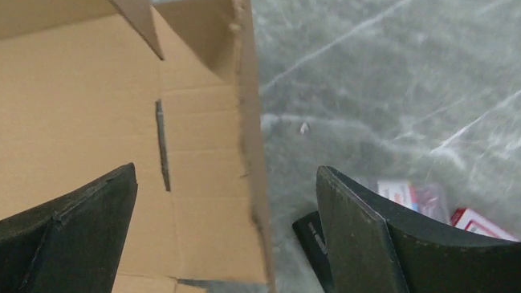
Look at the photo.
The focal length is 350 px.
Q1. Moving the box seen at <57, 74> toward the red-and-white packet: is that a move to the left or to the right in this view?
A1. Right

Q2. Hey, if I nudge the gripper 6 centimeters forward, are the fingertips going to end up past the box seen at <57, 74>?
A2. No

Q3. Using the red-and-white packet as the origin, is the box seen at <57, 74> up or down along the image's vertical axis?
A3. Up

